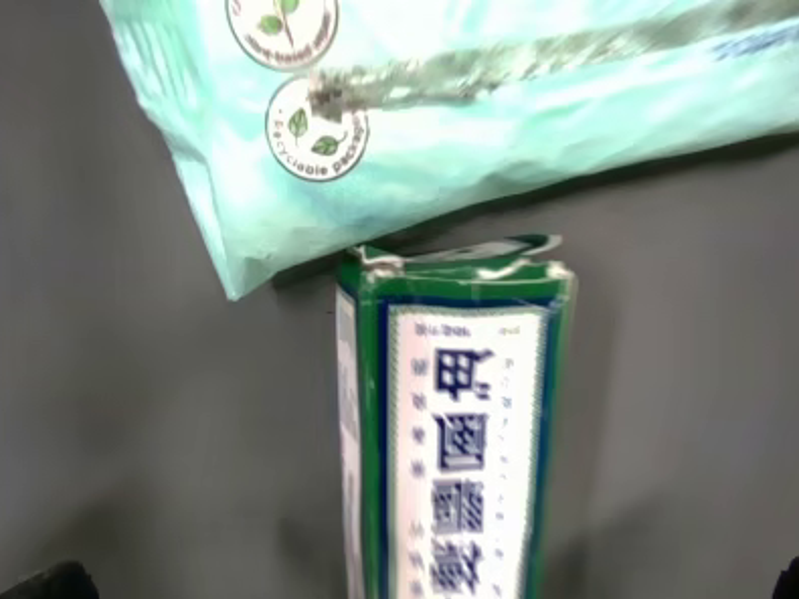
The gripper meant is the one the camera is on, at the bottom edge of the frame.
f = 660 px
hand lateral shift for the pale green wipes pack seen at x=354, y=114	left: 11 millimeters
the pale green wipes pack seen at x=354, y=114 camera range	93 millimeters
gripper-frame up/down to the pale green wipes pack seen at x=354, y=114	up: 63 millimeters
